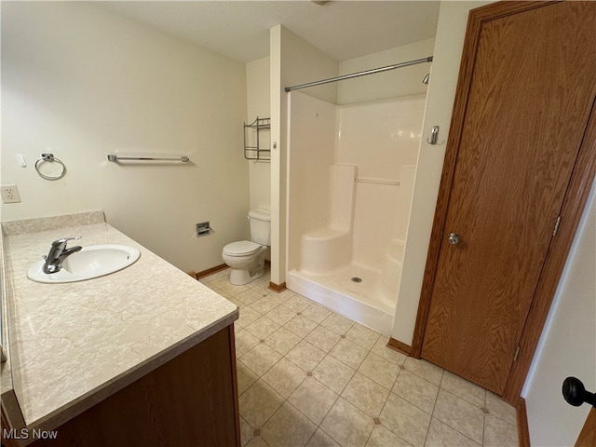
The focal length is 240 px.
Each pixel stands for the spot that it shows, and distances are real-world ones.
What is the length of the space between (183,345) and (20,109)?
1830 mm

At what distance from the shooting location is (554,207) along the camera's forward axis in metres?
1.09

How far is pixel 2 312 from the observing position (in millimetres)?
712

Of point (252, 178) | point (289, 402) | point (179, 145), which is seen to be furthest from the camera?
point (252, 178)

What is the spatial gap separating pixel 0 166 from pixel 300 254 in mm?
2170

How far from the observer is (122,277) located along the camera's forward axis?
3.29 ft

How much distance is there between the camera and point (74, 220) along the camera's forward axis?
1.70 metres

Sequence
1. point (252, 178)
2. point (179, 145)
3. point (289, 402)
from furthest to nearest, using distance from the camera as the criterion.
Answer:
point (252, 178) > point (179, 145) > point (289, 402)

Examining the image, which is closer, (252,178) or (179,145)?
(179,145)

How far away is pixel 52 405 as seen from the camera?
49 cm

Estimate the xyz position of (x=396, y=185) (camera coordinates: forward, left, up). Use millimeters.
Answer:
(2357, -967, 371)

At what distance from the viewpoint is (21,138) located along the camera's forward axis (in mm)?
1447

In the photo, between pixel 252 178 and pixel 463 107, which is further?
pixel 252 178

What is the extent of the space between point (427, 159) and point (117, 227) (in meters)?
2.32

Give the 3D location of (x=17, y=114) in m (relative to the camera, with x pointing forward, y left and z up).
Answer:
(1.42, 1.66, 0.65)

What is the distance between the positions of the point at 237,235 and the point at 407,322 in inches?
79.7

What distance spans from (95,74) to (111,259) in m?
1.34

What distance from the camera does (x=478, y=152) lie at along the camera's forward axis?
3.99ft

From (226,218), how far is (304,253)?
1001mm

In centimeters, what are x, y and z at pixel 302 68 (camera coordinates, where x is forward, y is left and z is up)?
(209, -4, 135)

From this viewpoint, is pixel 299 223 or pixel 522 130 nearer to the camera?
pixel 522 130

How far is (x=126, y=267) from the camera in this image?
108 centimetres

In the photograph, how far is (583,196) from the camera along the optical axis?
3.38ft
